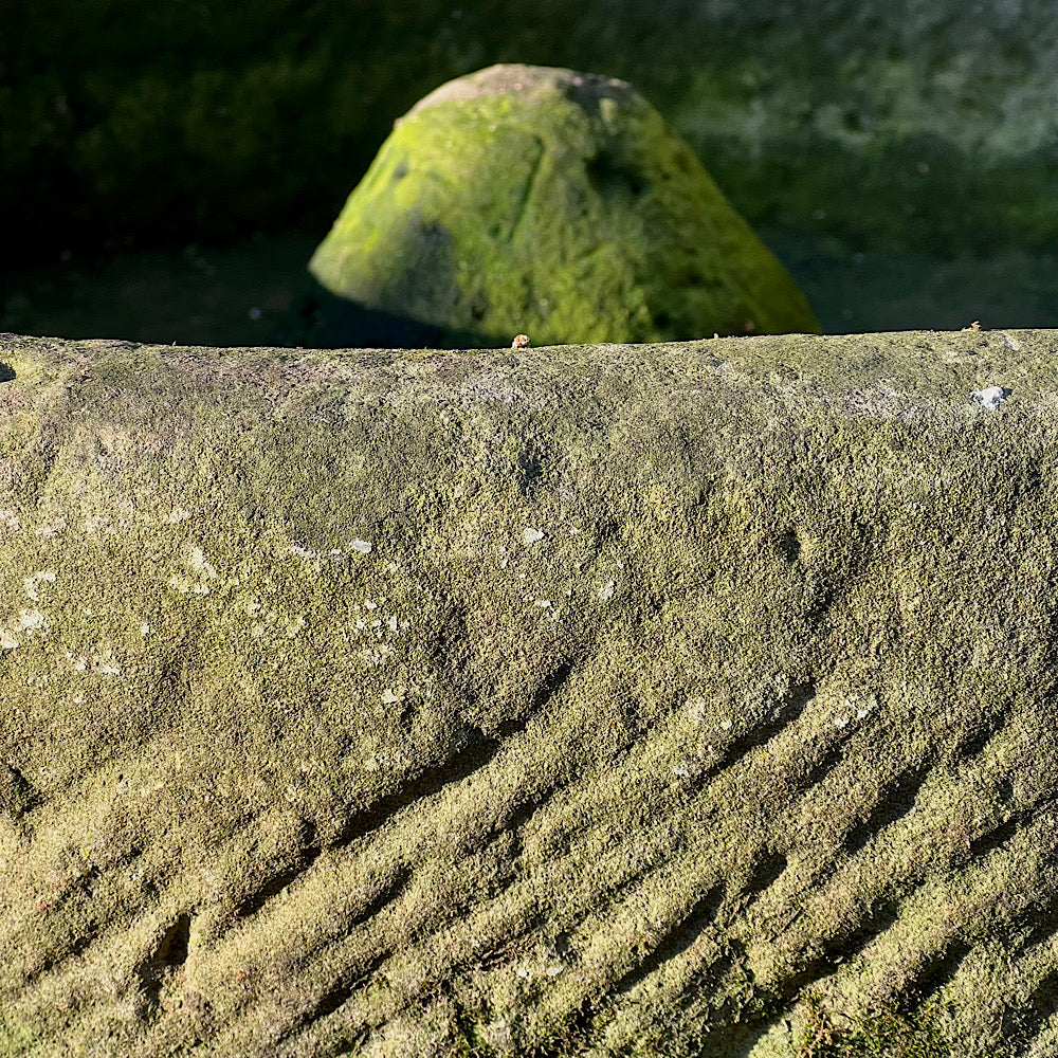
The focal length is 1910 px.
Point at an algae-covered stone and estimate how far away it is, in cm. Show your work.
Pixel: (539, 226)
Edges: (335, 222), (784, 269)
Span in pixels = √((784 − 335)² + (269 − 222)²) = 451 px
Actual span ≈ 24.0 cm
Distance = focal length × actual span / span in pixels = 1910 × 24.0 / 451 = 101.6 cm
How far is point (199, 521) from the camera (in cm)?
69.7
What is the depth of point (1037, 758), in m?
0.706
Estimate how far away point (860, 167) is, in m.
1.319
